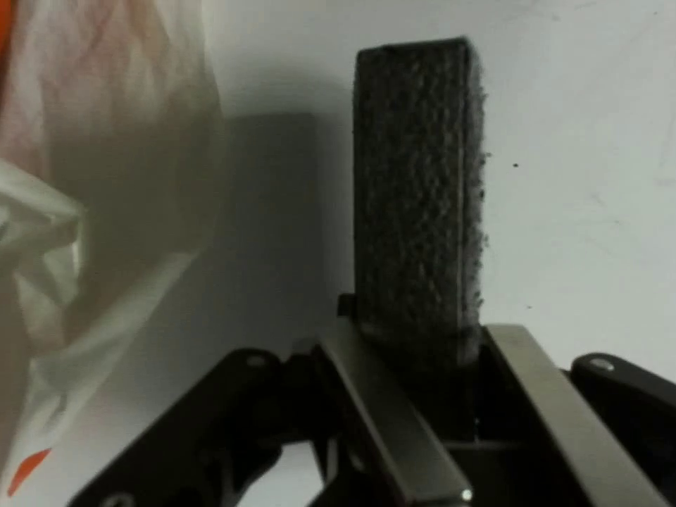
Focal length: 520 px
(1) Which is the more faraway one, the black eraser @ (412, 190) or the point at (159, 89)?
Solution: the point at (159, 89)
(2) what depth is the point at (270, 69) at
(in cm) Roughly is fine.
Solution: 18 centimeters
(3) What's the camera's distance to the point at (608, 246) (cm)? Roughly is fine.
Solution: 19 centimeters
(4) Find the distance between the point at (465, 451) and the camera. (in cm) Roughly is fine.
Solution: 9 centimeters
